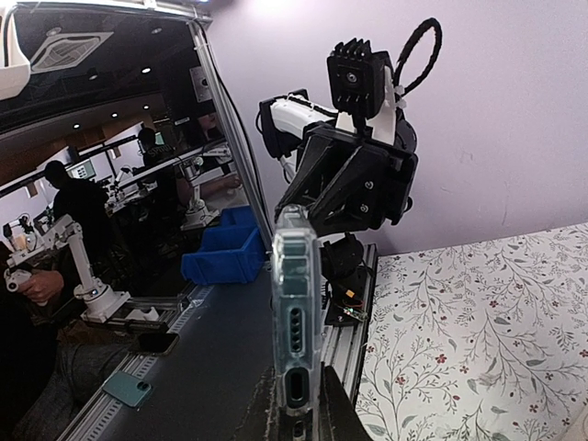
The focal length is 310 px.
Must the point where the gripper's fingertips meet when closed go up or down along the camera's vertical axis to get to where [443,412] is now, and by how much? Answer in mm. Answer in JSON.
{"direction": "down", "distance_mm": 221}

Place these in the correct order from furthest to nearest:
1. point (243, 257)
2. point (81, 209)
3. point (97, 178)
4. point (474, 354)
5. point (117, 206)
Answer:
point (117, 206), point (97, 178), point (81, 209), point (243, 257), point (474, 354)

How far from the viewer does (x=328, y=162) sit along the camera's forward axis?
0.235 metres

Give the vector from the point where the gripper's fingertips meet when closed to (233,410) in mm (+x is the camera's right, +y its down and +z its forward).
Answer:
(-108, 276, 370)

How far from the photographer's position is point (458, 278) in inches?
23.59

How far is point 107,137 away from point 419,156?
16.305ft

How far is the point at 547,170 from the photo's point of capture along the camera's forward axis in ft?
2.033

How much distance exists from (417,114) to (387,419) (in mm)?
633

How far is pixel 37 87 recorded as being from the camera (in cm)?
303.7

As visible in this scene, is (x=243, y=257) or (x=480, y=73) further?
(x=243, y=257)

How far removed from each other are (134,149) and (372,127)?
4.061m

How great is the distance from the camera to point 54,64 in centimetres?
267.4

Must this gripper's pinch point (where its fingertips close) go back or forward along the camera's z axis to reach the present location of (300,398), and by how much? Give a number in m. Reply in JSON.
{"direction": "back", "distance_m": 0.024}

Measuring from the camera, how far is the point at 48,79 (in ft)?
10.133

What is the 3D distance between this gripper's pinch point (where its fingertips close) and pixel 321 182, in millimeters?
168

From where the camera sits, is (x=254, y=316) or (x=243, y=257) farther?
(x=243, y=257)

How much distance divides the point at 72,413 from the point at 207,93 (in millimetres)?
1046

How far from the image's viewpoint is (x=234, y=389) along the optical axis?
51.1 centimetres

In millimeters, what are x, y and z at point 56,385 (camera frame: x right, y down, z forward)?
(-698, 486, 637)

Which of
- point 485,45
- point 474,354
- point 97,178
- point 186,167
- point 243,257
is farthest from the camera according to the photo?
point 97,178

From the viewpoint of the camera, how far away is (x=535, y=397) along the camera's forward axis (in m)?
0.299

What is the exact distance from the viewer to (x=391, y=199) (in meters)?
0.249

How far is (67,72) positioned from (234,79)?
4.376 meters

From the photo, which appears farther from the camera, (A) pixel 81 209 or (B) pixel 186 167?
(A) pixel 81 209

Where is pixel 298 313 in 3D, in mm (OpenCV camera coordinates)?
(1, 22, 71)

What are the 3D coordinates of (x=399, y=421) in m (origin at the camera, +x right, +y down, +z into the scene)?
(0.146, 0.286, 0.363)

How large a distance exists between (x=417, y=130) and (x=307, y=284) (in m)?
0.719
